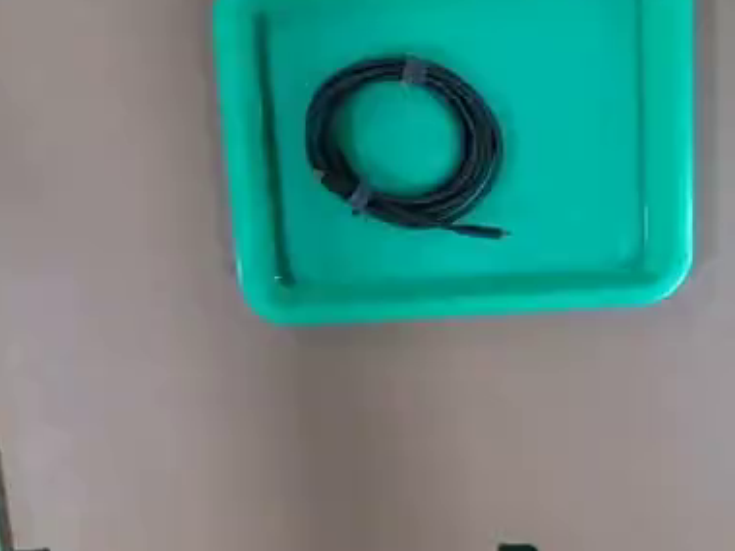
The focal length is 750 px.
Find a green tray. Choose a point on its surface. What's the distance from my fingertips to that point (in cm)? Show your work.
Where the fingertips would meet: pixel (282, 549), depth ~ 15.6 cm
Green tray: pixel (567, 24), depth ~ 54.4 cm
Forward = object depth - fingertip depth = 54.4 - 15.6 = 38.8 cm
Right of the fingertips ~ 18.6 cm
Down from the fingertips ~ -24.7 cm
Straight-line distance = sqrt(forward**2 + right**2 + down**2) = sqrt(38.8**2 + 18.6**2 + (-24.7)**2) = 49.6 cm
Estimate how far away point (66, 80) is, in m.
0.60
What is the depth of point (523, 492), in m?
0.61
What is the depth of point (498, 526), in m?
0.62
